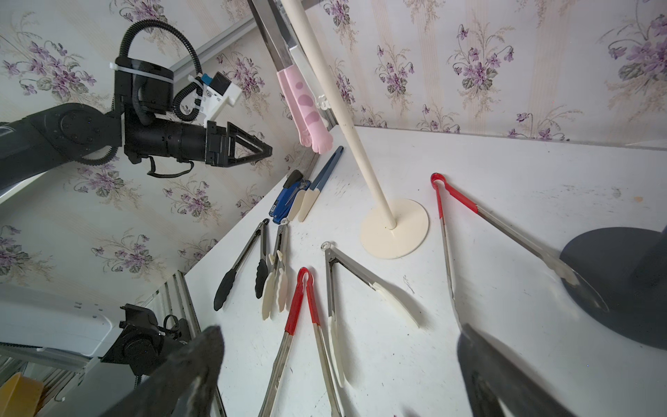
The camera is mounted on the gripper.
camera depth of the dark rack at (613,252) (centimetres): 29.5
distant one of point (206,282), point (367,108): point (367,108)
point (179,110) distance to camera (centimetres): 37.5
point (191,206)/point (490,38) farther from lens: point (191,206)
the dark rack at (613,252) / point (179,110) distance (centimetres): 63.9
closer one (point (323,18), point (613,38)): point (613,38)
